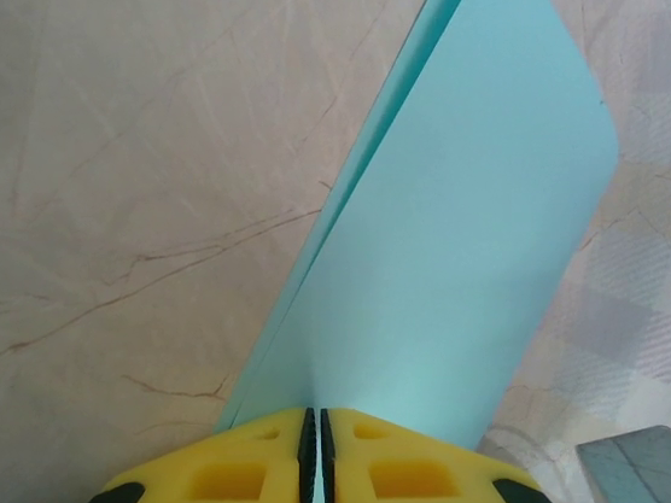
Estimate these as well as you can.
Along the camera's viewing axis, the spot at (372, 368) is 10.3 centimeters out.
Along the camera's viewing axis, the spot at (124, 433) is 6.6 centimeters out.
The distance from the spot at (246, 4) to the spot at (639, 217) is 20.5 centimeters.
